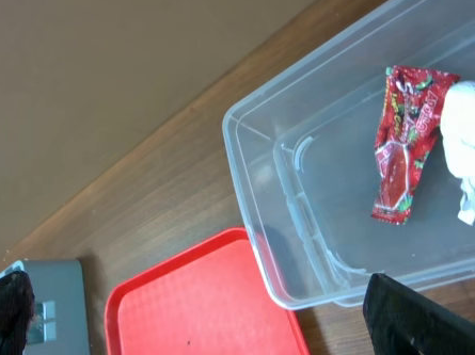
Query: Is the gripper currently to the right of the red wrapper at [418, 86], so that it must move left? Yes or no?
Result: No.
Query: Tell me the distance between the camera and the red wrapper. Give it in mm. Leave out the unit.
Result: 296
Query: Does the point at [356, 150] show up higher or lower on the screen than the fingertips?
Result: Higher.
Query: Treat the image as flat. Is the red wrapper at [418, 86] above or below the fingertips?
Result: Above.
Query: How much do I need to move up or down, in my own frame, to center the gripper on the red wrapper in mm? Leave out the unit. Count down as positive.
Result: -8
